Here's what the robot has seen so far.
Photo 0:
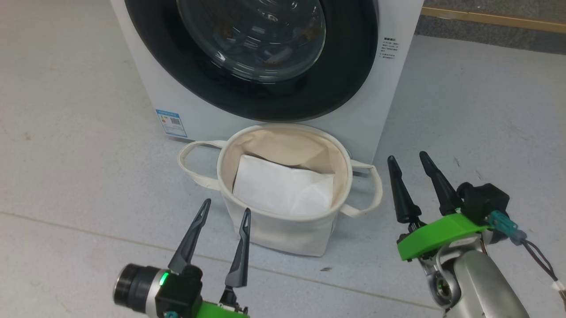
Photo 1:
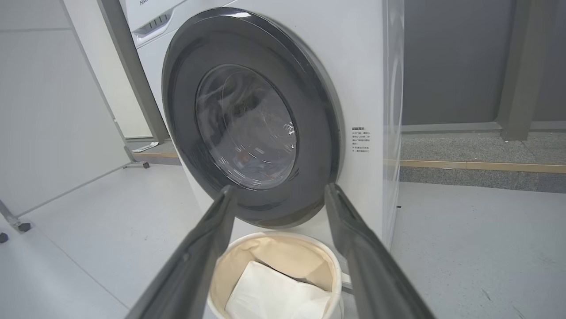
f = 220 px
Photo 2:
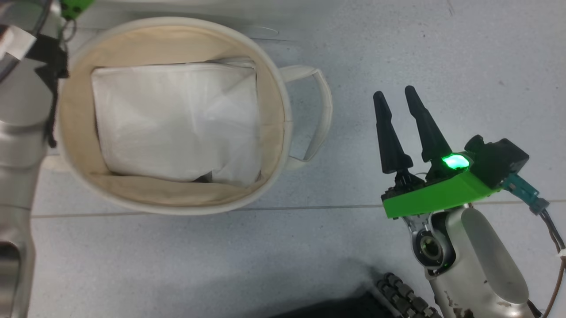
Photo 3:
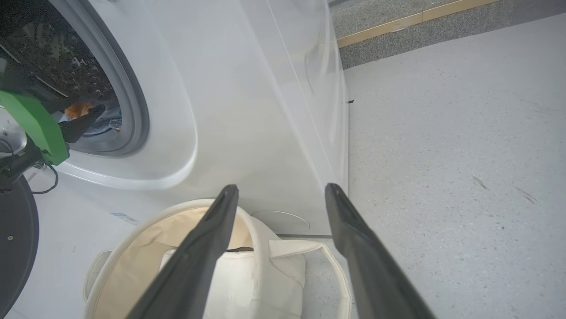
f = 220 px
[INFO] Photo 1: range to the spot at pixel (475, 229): 69 centimetres
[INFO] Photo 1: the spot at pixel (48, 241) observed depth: 113 centimetres
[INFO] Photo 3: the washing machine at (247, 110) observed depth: 20 centimetres
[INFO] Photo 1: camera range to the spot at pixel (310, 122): 38 centimetres
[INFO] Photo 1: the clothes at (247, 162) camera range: 59 centimetres
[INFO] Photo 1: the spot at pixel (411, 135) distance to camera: 117 centimetres
